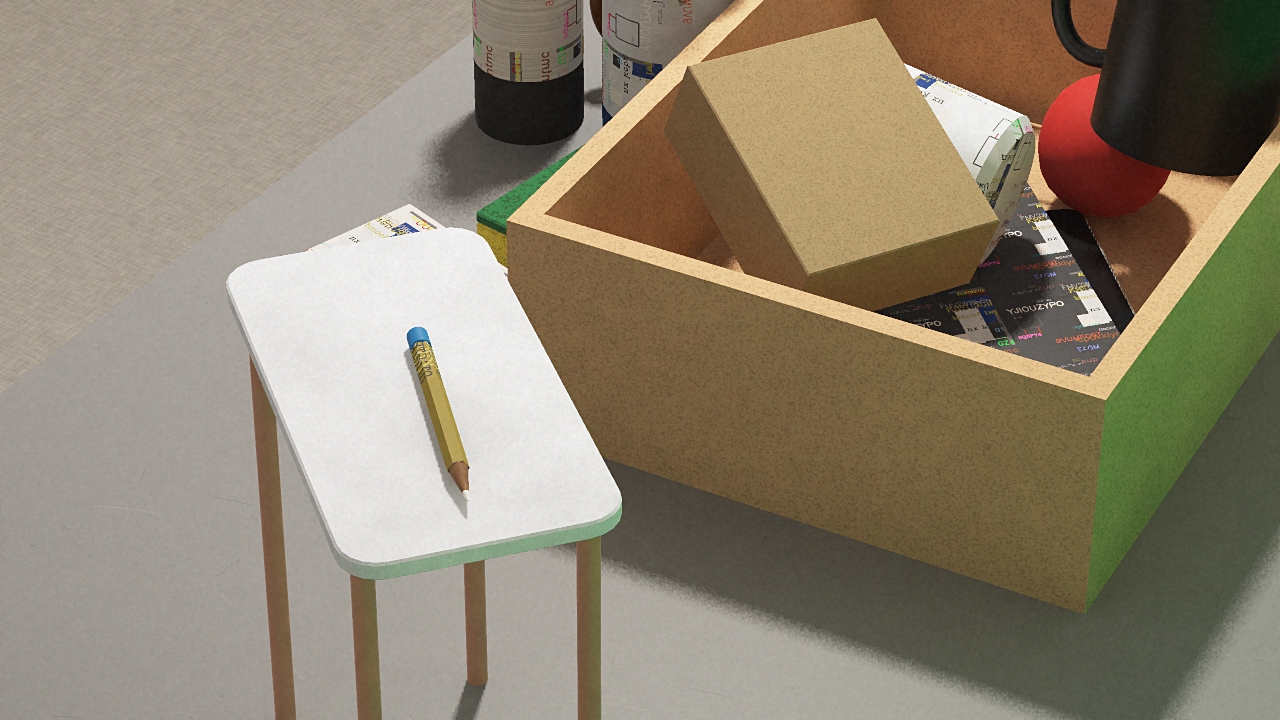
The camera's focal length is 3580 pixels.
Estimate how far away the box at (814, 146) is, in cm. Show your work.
True span ≈ 13.8 cm
Endpoints: (759, 48), (902, 301)
Span in pixels = √((902 - 759)² + (301 - 48)²) = 291 px
Distance from the camera = focal length × true span / span in pixels = 3580 × 13.8 / 291 = 169.8 cm
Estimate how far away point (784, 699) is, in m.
1.573
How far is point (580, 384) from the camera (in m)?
1.700
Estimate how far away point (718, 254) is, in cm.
185.7
